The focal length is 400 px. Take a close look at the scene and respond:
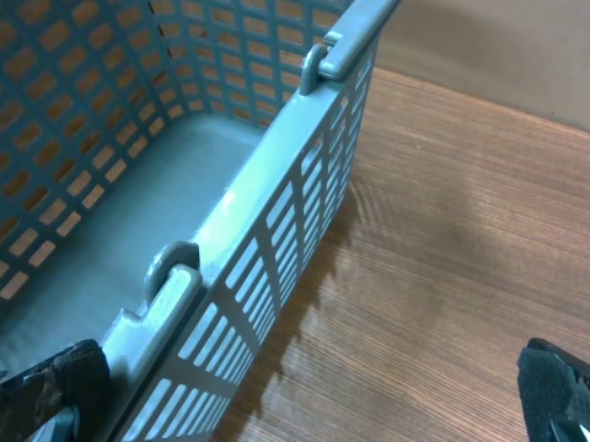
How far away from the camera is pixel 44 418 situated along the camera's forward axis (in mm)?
75

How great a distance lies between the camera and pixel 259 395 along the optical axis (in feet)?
1.181

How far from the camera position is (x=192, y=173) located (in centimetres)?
46.2

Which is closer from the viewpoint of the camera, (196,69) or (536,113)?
(196,69)

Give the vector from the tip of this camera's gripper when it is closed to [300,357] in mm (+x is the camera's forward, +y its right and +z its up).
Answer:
(277, 1, -94)

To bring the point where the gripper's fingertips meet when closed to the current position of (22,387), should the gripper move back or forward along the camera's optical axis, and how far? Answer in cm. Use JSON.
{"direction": "back", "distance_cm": 2.3}

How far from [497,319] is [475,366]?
0.167 ft

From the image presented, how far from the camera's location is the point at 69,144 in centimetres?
37.9

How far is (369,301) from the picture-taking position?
0.392m

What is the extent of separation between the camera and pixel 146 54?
0.414 metres

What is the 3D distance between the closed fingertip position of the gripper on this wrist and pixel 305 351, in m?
0.293

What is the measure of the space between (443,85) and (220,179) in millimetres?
321

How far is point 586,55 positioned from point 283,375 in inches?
17.78

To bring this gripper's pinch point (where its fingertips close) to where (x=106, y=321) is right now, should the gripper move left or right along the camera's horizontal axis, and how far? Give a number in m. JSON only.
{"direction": "left", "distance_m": 0.183}

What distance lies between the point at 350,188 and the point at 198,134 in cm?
19.5

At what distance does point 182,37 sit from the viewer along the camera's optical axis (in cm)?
40.2

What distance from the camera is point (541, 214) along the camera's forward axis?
41.7cm

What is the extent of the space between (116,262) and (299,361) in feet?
0.692

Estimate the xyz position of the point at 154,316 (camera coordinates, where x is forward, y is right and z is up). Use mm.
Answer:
(116, -40, -27)

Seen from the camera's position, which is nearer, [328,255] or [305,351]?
[305,351]

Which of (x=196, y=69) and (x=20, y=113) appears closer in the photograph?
(x=20, y=113)

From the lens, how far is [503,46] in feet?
1.454

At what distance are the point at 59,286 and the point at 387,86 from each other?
1.489ft

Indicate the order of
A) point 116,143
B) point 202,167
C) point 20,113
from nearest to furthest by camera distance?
point 20,113 → point 116,143 → point 202,167

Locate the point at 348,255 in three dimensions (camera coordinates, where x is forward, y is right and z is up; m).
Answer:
(0.418, 0.056, -0.037)

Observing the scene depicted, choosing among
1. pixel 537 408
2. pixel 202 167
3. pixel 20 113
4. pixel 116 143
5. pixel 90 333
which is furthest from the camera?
pixel 202 167

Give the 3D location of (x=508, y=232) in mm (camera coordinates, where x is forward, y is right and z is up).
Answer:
(411, 227, -13)
